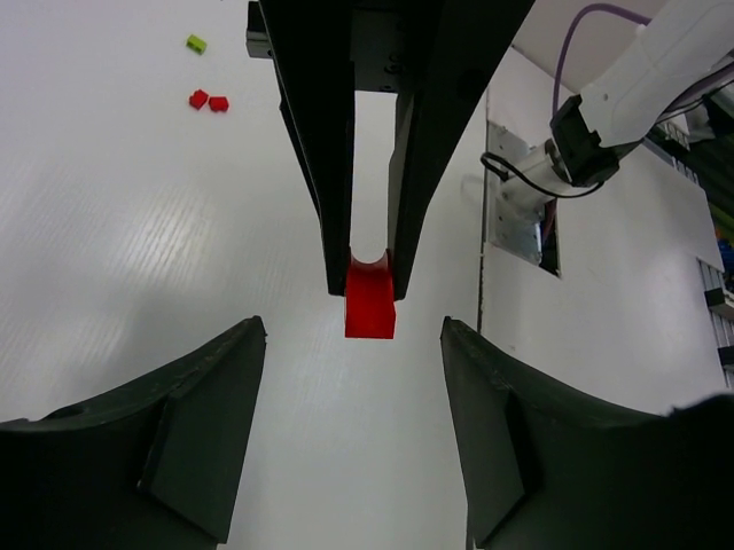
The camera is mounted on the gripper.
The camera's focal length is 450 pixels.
**Question:** To reach the yellow-green lego at pixel (195, 42), does the red block at pixel (368, 292) need to go left or right, judging by the image?
A: left
B: right
**Answer:** A

**Question:** Down or up in the picture: which way must the red block at pixel (368, 292) go to end up at the yellow-green lego at pixel (195, 42)?
A: up
B: down
**Answer:** A

**Question:** In the camera view, which way is the small red plastic brick at pixel (197, 100) from the red block at pixel (368, 292): left or right?
A: left
B: right
**Answer:** A

**Question:** If someone slid the small red plastic brick at pixel (197, 100) over to the red block at pixel (368, 292), would it travel up or down in the frame?
A: up
B: down
**Answer:** B

**Question:** If a person carried the small red plastic brick at pixel (197, 100) to the red block at pixel (368, 292), would they be moving it farther from the camera or closer to the camera?
A: closer
B: farther
**Answer:** A

**Question:** If the red block at pixel (368, 292) were pushed to the yellow-green lego at pixel (195, 42), would it move closer to the viewer or farther from the viewer?
A: closer
B: farther
**Answer:** B

